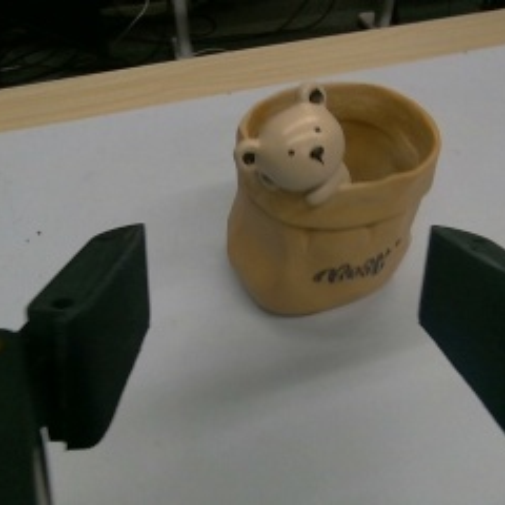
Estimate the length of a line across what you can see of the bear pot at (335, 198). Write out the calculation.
Actual size ≈ 10.2 cm
Opposite edges: (322, 310), (343, 84)
Apparent size = √((343 - 322)² + (310 - 84)²) = 227 px
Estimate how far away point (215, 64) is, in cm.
40.0
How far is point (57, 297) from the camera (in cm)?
7.6
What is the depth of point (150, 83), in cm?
38.0
